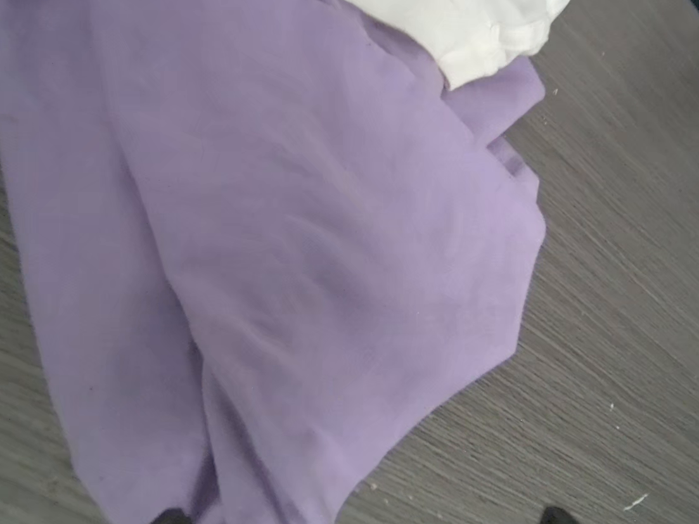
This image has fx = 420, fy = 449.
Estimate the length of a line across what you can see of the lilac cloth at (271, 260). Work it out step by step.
True size ≈ 21.0 cm
Edges: (25, 286), (543, 232)
Size in the image = √((543 - 25)² + (286 - 232)²) = 521 px
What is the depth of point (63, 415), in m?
0.127
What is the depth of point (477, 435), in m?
0.209
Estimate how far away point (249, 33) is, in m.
0.151
